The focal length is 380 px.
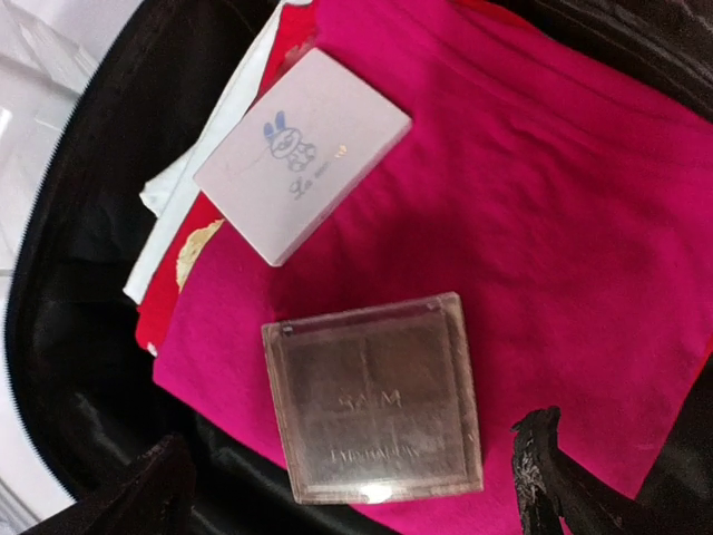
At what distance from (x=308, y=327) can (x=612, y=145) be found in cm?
12.8

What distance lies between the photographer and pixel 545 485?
0.074m

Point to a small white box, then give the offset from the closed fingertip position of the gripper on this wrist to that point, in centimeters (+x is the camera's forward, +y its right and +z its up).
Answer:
(303, 151), offset (4.0, -1.7, 9.4)

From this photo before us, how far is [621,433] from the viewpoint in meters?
0.108

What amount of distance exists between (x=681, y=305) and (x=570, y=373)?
5.3cm

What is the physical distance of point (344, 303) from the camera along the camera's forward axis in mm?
135

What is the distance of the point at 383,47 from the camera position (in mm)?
130

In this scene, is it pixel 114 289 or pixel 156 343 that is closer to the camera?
pixel 156 343

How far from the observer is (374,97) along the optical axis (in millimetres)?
130

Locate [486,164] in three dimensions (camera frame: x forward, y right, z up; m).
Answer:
(0.128, 0.049, 0.037)

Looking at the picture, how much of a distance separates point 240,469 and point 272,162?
0.167m

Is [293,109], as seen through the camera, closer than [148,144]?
Yes

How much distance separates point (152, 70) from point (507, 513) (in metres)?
0.268

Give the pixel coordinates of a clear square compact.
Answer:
(373, 396)

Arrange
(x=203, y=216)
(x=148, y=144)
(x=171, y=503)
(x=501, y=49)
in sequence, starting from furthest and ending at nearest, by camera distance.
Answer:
(x=148, y=144) > (x=203, y=216) > (x=501, y=49) > (x=171, y=503)

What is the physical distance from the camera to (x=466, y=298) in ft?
0.413

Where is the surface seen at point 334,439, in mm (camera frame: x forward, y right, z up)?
(122, -5, -58)

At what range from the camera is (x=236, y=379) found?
0.140 metres

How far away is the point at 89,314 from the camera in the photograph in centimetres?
20.0
